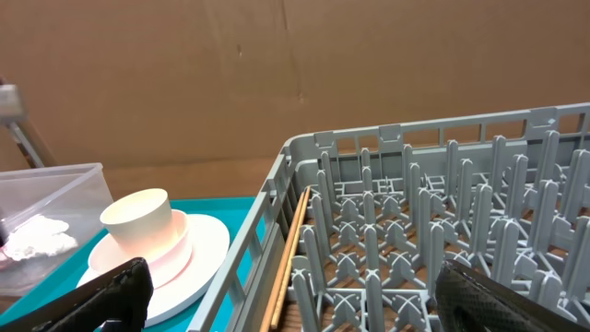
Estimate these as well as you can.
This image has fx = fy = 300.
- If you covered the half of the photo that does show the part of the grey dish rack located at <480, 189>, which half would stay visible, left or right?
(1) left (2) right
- 1
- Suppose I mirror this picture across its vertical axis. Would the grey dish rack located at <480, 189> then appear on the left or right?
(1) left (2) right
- 1
